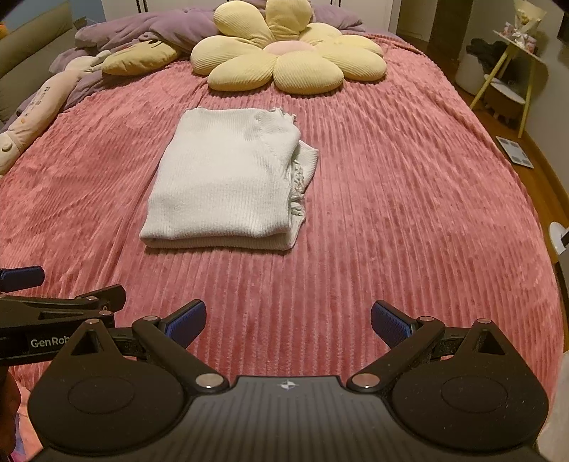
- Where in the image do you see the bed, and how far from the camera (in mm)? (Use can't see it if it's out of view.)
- column 408, row 199, 341 mm
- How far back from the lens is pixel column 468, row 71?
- 1495 mm.
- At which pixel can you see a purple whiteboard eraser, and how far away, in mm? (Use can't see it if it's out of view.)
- can't see it
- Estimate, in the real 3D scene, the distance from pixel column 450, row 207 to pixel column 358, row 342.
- 240 mm.
